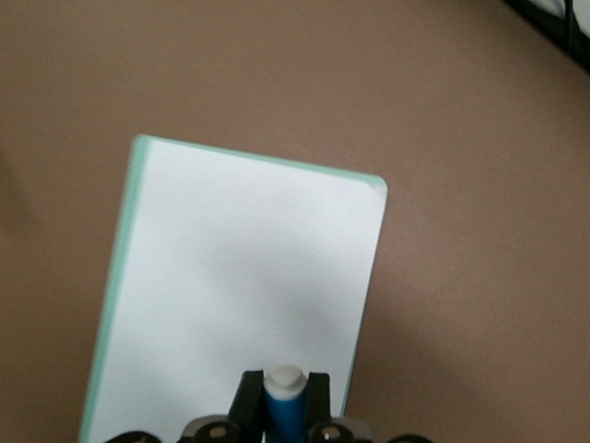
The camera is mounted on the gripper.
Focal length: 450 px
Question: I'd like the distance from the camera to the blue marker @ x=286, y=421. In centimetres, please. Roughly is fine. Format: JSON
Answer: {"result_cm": 14}

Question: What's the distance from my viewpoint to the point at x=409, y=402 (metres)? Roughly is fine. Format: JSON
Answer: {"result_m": 0.36}

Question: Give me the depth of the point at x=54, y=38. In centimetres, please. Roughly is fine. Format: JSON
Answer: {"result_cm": 42}

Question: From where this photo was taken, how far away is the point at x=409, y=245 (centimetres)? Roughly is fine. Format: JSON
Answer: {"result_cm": 37}

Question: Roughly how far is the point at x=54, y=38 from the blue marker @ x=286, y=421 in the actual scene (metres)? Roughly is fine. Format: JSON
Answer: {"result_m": 0.42}

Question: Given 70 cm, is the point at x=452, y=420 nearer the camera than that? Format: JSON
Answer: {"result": true}

